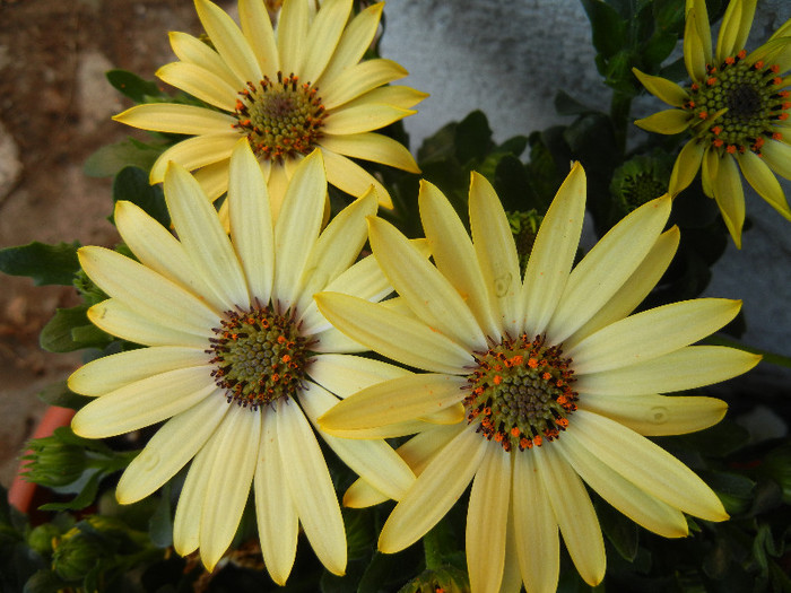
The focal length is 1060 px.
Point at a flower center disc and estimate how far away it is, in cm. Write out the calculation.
Location: (521, 393)
Opposite edges: (496, 441), (542, 338)
Span in pixels = √((542 - 496)² + (441 - 338)²) = 113 px
Real span ≈ 1.7 cm
Depth = focal length · real span / span in pixels = 1060 · 1.7 / 113 = 15.9 cm
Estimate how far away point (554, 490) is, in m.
0.152
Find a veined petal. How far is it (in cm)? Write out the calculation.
Location: (671, 371)
Opposite edges: (574, 386), (759, 357)
Span in pixels = √((759 - 574)² + (386 - 357)²) = 187 px
Real span ≈ 2.5 cm
Depth = focal length · real span / span in pixels = 1060 · 2.5 / 187 = 14.2 cm
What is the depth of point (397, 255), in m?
0.141
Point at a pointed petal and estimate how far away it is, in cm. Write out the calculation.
Location: (313, 486)
Opposite edges: (281, 400), (340, 572)
Span in pixels = √((340 - 281)² + (572 - 400)²) = 182 px
Real span ≈ 2.6 cm
Depth = focal length · real span / span in pixels = 1060 · 2.6 / 182 = 15.1 cm
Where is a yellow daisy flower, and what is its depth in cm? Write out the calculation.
Location: (235, 360)
Opposite edges: (235, 147), (276, 581)
Span in pixels = √((276 - 235)² + (581 - 147)²) = 436 px
Real span ≈ 6.5 cm
Depth = focal length · real span / span in pixels = 1060 · 6.5 / 436 = 15.8 cm
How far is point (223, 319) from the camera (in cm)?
16.7
